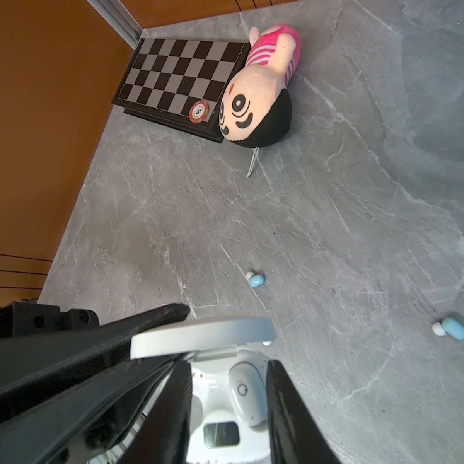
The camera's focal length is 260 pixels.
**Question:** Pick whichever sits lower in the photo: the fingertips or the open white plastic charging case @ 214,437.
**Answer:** The open white plastic charging case @ 214,437

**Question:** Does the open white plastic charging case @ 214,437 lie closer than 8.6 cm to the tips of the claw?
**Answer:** Yes

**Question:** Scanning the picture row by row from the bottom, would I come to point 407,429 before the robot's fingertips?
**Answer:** Yes

